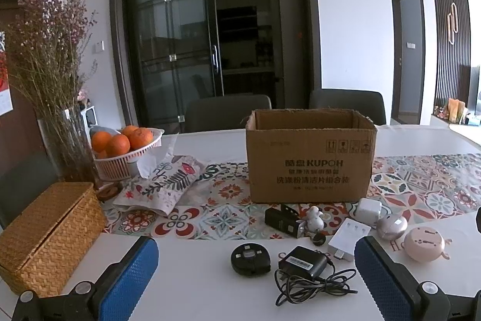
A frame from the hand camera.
1. How wide is the black gadget @ (251, 257) where the fingers would close on it in millimetres? Leave out the unit.
54
2. Identify whichever of the black gadget @ (251, 257) and the brown cardboard box @ (305, 156) lies farther from the camera.
brown cardboard box
3. dist the woven basket box @ (64, 217) to the black gadget @ (251, 257) in millimetres? Leave out the unit.
319
